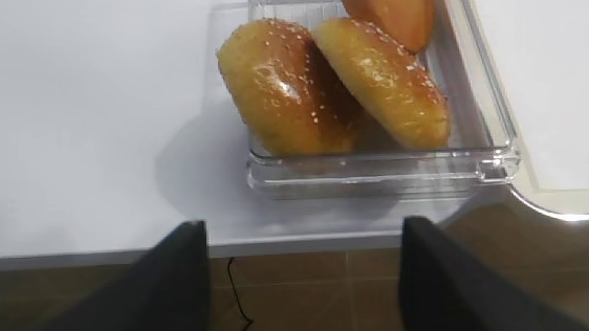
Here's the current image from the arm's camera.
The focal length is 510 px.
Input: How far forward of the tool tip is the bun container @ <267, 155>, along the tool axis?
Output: Around 143 mm.
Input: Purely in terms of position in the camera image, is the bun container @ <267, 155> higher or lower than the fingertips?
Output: Higher.
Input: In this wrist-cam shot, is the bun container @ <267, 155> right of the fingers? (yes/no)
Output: No.
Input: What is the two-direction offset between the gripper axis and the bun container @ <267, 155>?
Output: Left by 15 mm, then down by 25 mm.
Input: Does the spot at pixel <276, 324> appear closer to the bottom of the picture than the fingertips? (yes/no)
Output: Yes.
